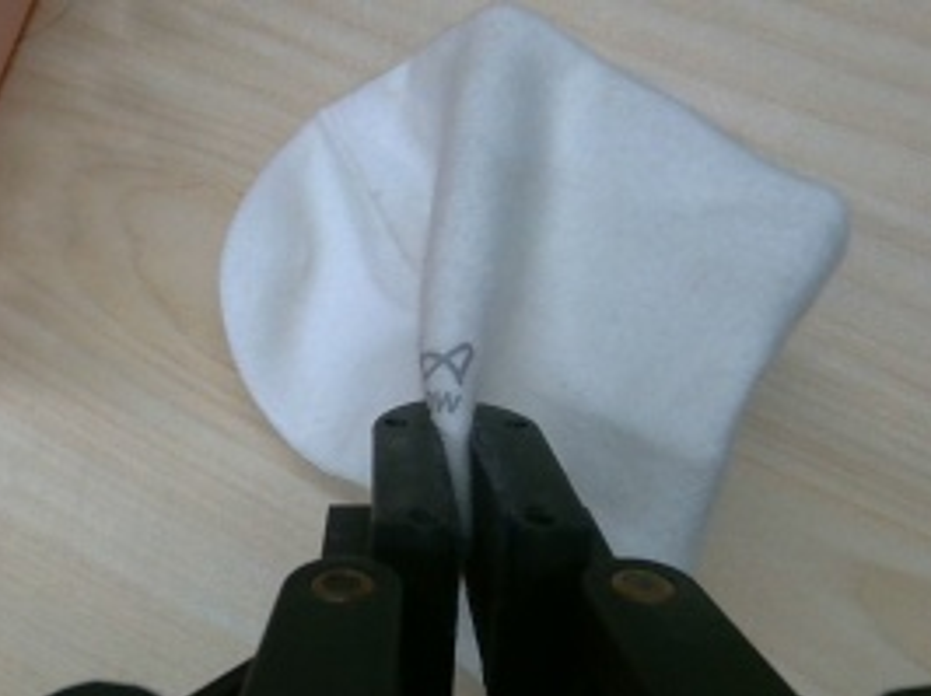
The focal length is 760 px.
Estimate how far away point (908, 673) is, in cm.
13.7
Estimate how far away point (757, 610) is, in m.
0.140
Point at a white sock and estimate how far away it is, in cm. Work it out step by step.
Location: (516, 246)
Endpoints: (268, 166), (745, 393)
Apparent size = sqrt((745 - 268)**2 + (393 - 166)**2) = 528 px
Real size ~ 8.8 cm
Distance = focal length * real size / apparent size = 760 * 8.8 / 528 = 12.7 cm
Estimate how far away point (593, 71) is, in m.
0.114
